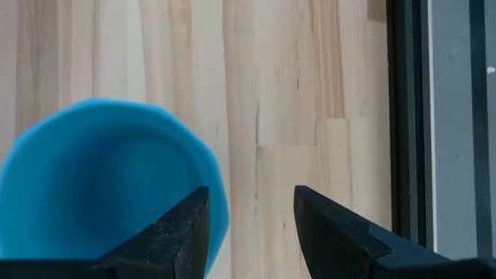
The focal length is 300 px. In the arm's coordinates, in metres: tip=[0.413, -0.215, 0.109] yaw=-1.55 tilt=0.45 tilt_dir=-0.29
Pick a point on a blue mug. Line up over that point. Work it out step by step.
Blue mug: pixel (107, 163)
Where the gripper would land: (221, 181)
Offset right in the image ~ -0.077 m
Offset up in the image ~ 0.013 m
Image right, in the arm's axes = (cos(yaw), sin(yaw)) = (cos(-1.55), sin(-1.55)) = (0.021, -1.000)
Image up, in the arm's axes = (-sin(yaw), cos(yaw)) = (1.000, 0.021)
Move = offset right * image right + offset up * image up = -0.077 * (0.021, -1.000) + 0.013 * (1.000, 0.021) = (0.011, 0.077) m
Goal = tip + move = (0.413, -0.215) + (0.011, 0.077) = (0.424, -0.138) m
Distance to move = sqrt(0.011**2 + 0.077**2) = 0.078 m
Lined up already (within 0.02 m)? 0.078 >= 0.02, so no
